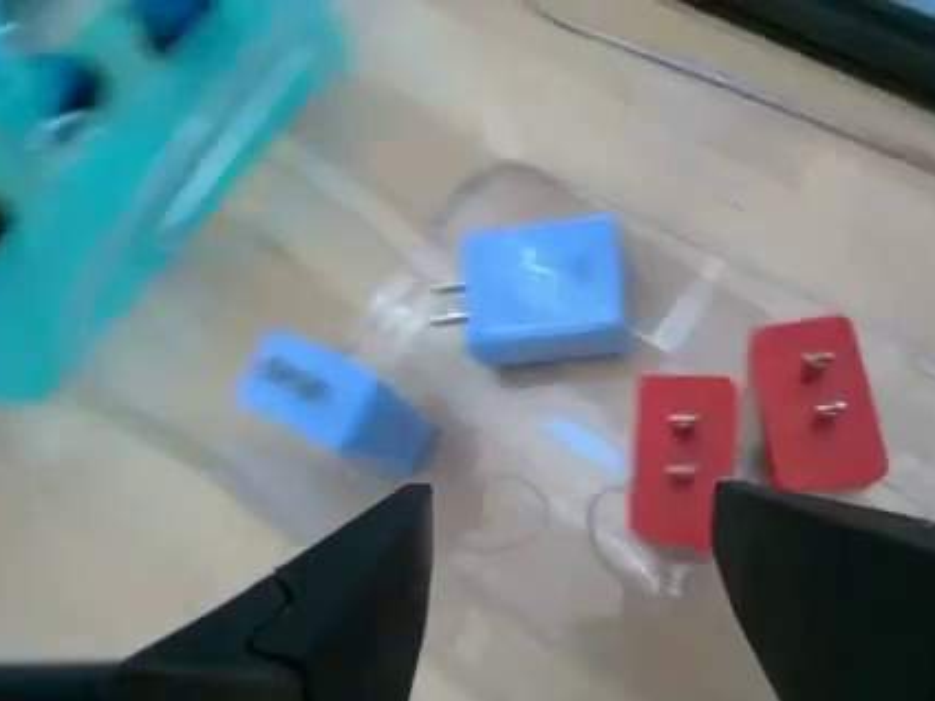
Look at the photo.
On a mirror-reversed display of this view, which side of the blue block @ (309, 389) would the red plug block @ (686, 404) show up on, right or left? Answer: left
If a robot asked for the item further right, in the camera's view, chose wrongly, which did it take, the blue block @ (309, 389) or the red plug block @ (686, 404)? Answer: the blue block
